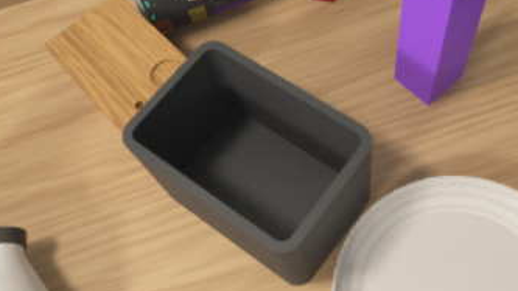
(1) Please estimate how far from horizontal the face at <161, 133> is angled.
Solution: 90 degrees
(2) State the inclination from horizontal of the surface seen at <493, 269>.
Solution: 0 degrees
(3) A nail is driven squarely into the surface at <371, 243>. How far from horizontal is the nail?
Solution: 67 degrees
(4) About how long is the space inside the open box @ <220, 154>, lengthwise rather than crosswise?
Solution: 134 millimeters
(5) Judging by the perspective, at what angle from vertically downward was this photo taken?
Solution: 28 degrees
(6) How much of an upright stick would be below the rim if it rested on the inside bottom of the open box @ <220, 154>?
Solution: 89 millimeters
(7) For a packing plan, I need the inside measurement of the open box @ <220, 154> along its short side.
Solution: 87 millimeters
